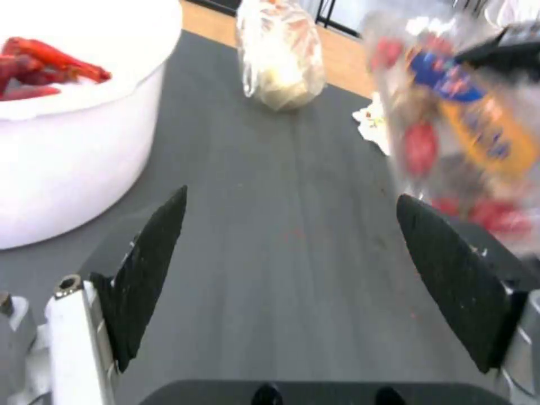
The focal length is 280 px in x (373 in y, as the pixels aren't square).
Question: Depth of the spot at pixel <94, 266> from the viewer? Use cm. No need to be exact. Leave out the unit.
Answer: 8

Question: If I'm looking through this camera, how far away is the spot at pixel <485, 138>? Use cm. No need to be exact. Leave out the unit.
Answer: 19

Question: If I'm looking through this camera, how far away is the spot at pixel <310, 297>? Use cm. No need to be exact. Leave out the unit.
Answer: 22

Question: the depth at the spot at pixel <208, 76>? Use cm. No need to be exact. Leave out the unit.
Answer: 36

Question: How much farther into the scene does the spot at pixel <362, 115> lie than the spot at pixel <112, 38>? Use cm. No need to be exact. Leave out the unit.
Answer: 15

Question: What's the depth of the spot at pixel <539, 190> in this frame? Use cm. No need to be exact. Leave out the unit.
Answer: 16

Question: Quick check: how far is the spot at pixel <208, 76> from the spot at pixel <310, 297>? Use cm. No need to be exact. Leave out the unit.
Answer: 26

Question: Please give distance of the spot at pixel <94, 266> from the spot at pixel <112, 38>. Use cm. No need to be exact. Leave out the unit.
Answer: 24

